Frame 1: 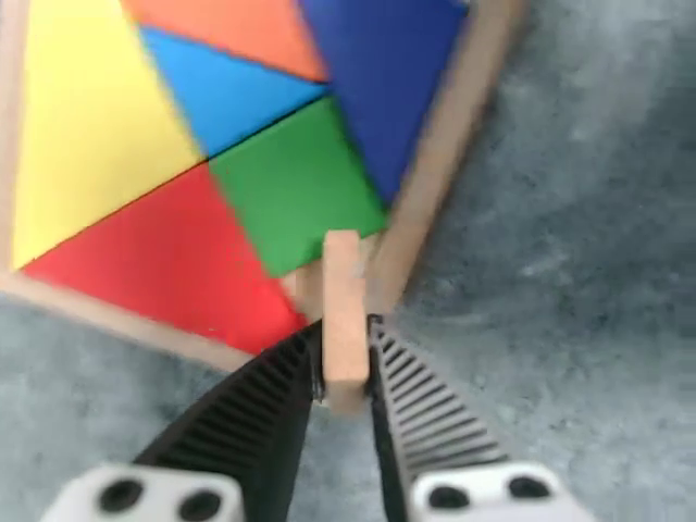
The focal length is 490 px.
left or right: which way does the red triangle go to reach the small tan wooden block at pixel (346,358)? Right
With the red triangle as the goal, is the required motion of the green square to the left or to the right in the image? Left
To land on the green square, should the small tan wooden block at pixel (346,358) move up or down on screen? Up
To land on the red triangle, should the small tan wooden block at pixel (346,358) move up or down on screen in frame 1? Up
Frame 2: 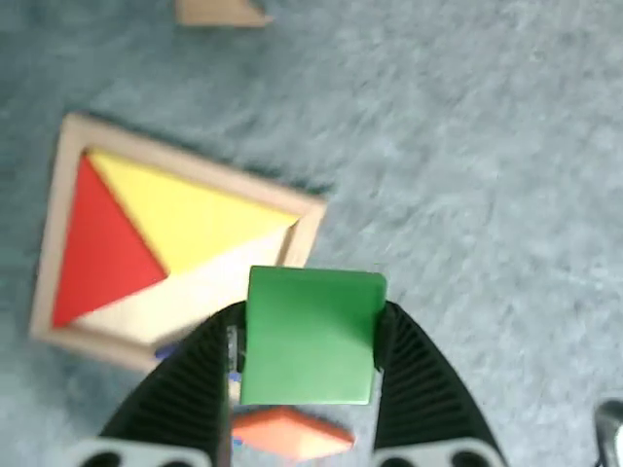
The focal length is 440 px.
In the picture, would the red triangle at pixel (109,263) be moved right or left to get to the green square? Right
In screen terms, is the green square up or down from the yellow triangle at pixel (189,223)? Down
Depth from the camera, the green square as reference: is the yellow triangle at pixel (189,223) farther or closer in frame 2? Farther
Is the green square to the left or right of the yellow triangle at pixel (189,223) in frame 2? Right
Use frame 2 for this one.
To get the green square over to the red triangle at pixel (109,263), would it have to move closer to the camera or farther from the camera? Farther
